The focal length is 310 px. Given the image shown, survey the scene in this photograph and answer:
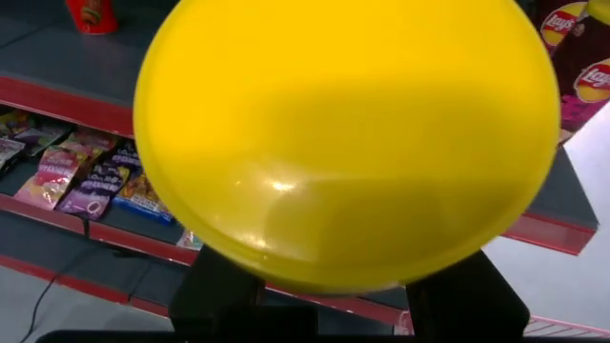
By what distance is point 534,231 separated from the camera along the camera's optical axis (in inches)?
15.08

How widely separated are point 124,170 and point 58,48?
38.7 centimetres

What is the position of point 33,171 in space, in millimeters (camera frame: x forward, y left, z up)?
(828, 713, 2)

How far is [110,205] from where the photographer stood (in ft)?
2.537

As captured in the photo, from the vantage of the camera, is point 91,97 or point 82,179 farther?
point 82,179

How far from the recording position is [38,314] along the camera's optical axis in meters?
1.029

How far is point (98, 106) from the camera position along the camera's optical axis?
42.8 cm

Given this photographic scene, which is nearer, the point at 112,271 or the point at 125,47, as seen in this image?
the point at 125,47

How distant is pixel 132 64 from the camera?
19.61 inches

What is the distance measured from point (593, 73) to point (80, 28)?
0.703 metres

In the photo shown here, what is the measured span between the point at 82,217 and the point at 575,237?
924 millimetres

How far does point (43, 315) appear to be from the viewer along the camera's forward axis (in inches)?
40.49

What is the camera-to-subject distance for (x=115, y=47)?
1.740 feet

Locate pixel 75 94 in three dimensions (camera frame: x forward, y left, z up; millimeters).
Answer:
(430, 314, 107)

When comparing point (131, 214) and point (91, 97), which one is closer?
point (91, 97)

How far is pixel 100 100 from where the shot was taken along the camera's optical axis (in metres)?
0.427

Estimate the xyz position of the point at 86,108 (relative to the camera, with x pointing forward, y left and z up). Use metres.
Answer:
(0.433, 0.301, 0.089)

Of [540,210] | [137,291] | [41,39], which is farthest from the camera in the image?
[137,291]

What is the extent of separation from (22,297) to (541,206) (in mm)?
1445

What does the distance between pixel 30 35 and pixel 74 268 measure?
82.0 cm

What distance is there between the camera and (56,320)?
1024 millimetres

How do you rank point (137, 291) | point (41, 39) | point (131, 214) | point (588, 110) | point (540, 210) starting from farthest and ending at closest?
point (137, 291), point (131, 214), point (41, 39), point (540, 210), point (588, 110)

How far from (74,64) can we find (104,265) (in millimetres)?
822
